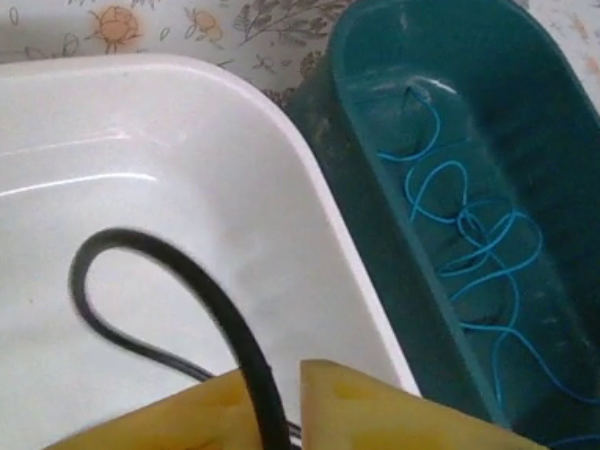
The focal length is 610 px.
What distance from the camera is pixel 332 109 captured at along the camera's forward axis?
22.9 cm

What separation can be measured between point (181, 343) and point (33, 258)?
0.198ft

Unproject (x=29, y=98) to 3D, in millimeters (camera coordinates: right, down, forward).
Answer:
(-77, -36, 169)

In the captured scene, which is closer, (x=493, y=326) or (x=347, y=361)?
(x=347, y=361)

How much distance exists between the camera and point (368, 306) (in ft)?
0.650

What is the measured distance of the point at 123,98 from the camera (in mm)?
190

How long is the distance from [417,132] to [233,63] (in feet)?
0.356

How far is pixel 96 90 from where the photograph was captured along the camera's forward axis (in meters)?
0.180

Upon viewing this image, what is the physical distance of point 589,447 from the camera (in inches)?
12.50

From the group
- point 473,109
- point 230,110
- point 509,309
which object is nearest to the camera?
point 230,110

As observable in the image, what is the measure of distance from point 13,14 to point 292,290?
156 millimetres

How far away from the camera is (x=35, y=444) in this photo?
193mm

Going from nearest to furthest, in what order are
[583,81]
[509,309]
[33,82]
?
[33,82]
[509,309]
[583,81]

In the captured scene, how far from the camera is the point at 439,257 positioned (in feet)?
1.016

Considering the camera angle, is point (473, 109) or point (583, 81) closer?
point (473, 109)

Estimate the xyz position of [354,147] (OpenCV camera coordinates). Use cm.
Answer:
(2.0, -2.9, 22.4)

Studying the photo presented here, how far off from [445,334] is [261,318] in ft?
0.224

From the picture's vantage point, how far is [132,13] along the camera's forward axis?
265 millimetres

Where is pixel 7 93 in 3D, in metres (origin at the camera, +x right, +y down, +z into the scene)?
(-0.081, -0.036, 0.162)

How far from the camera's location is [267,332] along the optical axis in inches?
9.36

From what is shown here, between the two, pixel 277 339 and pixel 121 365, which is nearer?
pixel 121 365

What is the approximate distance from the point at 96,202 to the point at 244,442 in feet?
0.560

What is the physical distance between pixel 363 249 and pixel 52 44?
0.493 ft
